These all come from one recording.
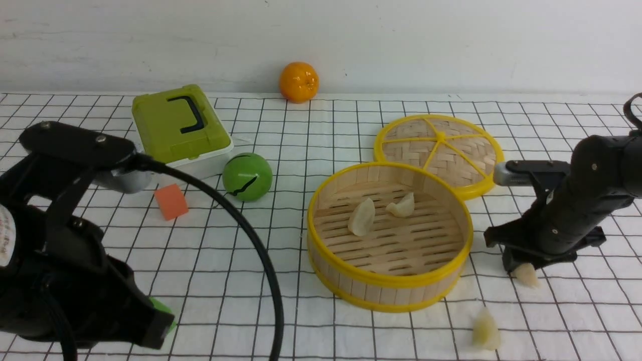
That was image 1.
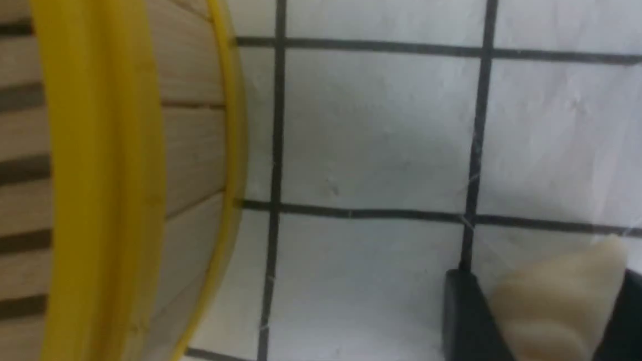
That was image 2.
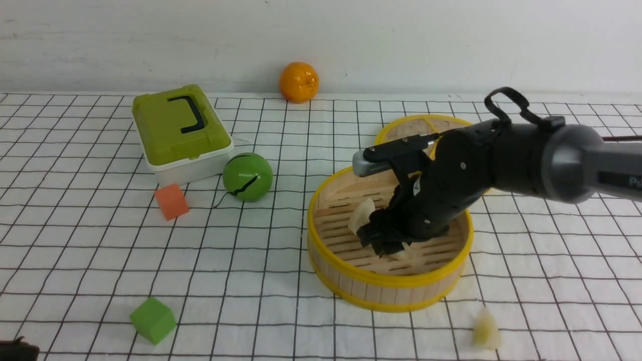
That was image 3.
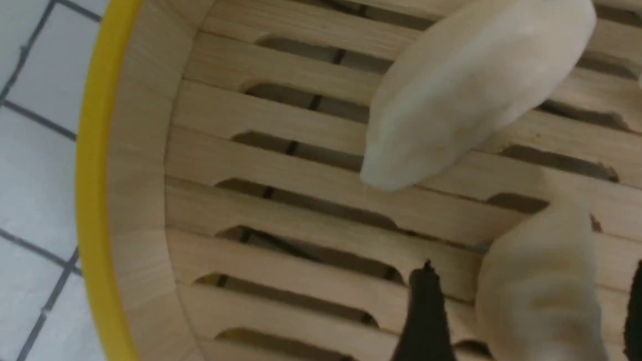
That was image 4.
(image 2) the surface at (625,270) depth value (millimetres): 107
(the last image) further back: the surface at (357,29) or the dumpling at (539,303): surface at (357,29)
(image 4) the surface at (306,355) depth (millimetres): 143
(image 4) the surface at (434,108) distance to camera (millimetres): 120
